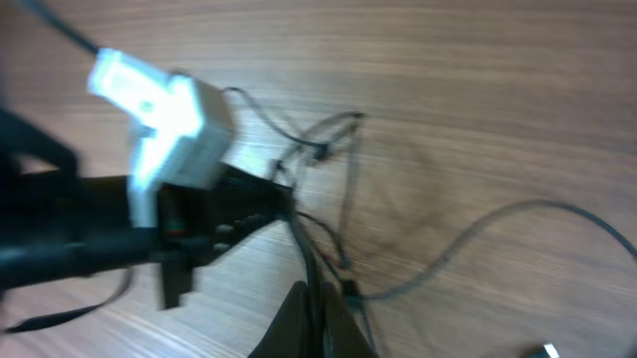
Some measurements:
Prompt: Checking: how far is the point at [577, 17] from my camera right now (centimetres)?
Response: Depth: 31 cm.

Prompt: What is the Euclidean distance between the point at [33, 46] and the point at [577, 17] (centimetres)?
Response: I'd say 81 cm.

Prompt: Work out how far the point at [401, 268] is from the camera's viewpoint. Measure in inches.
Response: 12 in from the camera.

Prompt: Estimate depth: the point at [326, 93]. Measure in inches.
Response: The point at [326, 93] sits about 15 in away.

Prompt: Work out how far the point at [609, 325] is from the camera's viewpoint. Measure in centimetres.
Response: Roughly 26 cm.

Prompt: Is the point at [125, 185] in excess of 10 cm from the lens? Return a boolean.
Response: true

